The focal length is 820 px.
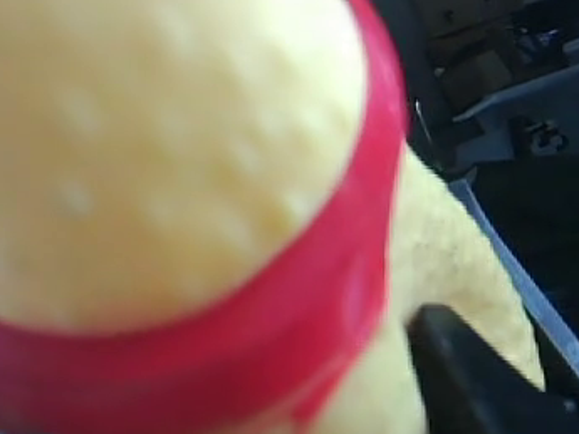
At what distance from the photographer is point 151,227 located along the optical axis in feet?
0.198

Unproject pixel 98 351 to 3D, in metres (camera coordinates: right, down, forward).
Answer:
(-0.015, 0.010, 0.065)

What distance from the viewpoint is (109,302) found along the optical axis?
0.207 ft

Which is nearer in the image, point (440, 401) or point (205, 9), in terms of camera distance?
point (205, 9)

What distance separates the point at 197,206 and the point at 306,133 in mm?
10

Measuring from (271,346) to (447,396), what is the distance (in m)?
0.031

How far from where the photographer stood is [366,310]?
73 millimetres

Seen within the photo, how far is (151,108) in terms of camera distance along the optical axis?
0.057 m

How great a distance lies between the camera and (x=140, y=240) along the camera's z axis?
0.061 metres

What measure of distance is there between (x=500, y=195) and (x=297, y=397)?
219.3 cm

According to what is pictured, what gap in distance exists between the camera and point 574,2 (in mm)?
3746

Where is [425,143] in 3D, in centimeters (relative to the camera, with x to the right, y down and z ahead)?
(57.7, -31.4, 349.9)

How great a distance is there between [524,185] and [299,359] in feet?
7.181

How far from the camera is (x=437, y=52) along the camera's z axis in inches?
145.50

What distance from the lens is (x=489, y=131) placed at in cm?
360.8

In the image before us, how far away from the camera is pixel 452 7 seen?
363.4 cm

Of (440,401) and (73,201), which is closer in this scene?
(73,201)

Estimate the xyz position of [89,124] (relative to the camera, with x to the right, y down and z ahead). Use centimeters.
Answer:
(-1.4, -0.6, 5.6)

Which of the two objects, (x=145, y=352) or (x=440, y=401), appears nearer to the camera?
(x=145, y=352)
